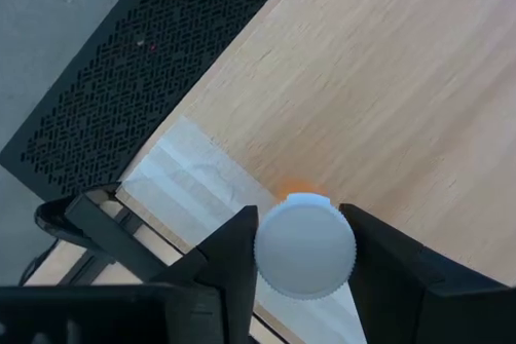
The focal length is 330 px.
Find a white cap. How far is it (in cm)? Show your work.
Location: (303, 237)
Edge pixels: (272, 210), (337, 288)
Size in the image = √((337 - 272)² + (288 - 210)²) = 102 px
Physical size ≈ 2.5 cm
Depth = focal length · physical size / size in the image = 330 · 2.5 / 102 = 8.1 cm
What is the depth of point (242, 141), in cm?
14.9
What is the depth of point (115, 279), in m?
0.308
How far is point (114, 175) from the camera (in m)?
0.574
